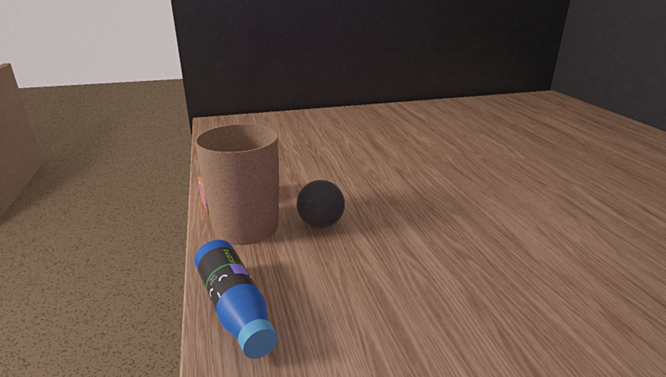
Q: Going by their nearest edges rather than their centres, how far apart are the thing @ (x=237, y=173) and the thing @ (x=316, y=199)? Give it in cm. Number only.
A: 2
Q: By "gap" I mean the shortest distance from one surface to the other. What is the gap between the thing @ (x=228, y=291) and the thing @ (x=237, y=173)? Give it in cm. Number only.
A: 4
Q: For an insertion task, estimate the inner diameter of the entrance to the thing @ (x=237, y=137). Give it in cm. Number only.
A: 9
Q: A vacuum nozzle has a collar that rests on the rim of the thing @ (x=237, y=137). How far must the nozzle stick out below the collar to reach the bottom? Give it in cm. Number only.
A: 12
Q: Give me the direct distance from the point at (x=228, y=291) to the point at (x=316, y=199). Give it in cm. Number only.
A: 17
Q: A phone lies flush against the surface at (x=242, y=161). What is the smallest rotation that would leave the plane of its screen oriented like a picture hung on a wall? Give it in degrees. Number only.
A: 1
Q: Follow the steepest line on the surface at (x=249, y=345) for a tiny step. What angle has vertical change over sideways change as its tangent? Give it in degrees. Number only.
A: 89
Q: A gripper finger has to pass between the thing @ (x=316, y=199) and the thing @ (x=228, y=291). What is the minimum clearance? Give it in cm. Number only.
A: 10
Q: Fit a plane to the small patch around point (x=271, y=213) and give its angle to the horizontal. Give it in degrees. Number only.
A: 85
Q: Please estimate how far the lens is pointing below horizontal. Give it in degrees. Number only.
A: 27
